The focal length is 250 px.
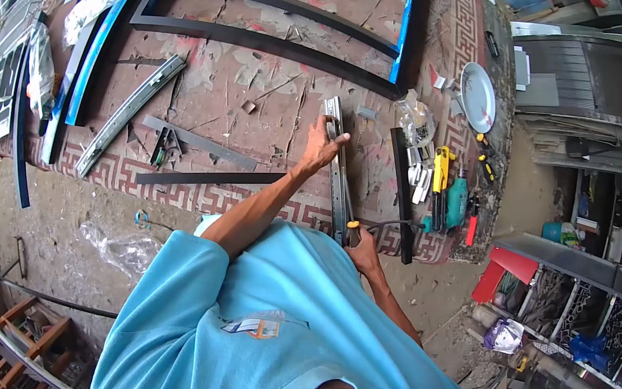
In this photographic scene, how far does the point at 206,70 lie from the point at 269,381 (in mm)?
603

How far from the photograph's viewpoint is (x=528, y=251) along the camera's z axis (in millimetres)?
1658

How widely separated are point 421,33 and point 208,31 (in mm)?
620

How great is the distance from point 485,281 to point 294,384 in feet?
7.678

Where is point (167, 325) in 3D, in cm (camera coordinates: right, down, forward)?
(-12.1, 11.2, 16.4)

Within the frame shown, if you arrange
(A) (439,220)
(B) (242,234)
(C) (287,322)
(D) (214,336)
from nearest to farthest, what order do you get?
1. (D) (214,336)
2. (C) (287,322)
3. (B) (242,234)
4. (A) (439,220)

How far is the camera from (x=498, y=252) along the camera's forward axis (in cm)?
172.3

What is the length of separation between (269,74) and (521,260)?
8.365 ft

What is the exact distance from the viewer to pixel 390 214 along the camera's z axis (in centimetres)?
65.2

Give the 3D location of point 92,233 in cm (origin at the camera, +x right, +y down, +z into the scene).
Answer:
(-132.0, 23.2, 106.0)

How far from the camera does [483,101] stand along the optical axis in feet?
2.252

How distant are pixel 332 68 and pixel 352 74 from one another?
5.1 centimetres

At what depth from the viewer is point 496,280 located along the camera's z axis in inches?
67.35

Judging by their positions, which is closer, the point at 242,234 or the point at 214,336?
the point at 214,336

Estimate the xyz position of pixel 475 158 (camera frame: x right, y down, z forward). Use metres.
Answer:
(0.558, -0.121, 0.704)

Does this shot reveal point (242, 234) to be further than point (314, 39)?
No

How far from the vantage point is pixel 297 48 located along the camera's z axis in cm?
51.9

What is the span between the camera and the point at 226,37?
496 mm

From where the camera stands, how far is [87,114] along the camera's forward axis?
44.1 cm

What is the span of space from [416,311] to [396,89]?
5.727 feet

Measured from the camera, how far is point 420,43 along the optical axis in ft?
1.983

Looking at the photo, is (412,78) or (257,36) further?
(412,78)

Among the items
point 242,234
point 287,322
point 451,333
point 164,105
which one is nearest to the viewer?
point 287,322
